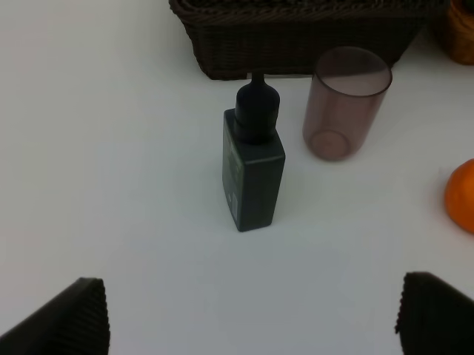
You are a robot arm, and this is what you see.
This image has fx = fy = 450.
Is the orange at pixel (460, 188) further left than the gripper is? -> No
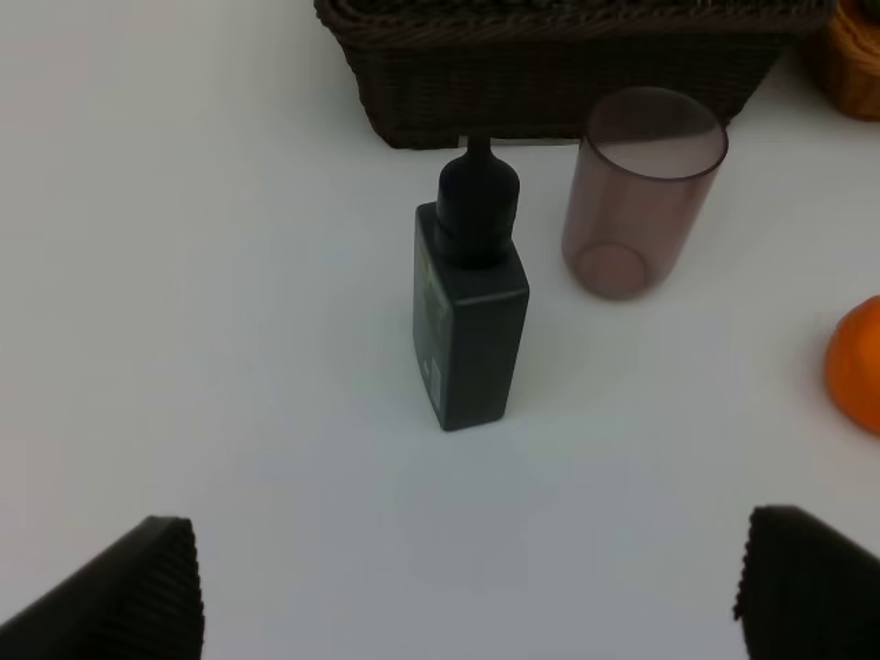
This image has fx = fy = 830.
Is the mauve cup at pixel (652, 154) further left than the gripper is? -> No
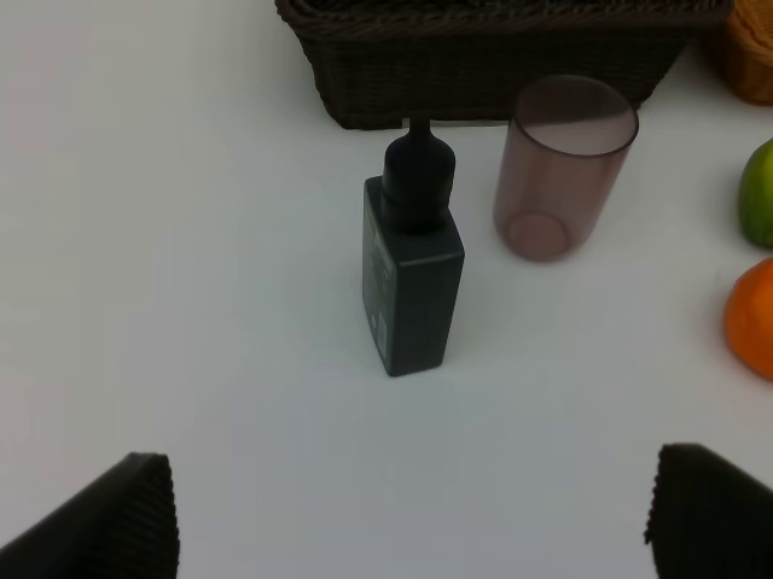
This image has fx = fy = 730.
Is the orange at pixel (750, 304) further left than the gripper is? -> No
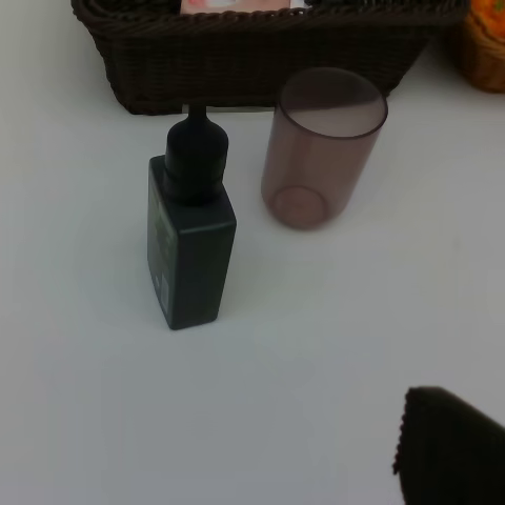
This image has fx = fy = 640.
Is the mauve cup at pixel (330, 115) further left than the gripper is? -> No
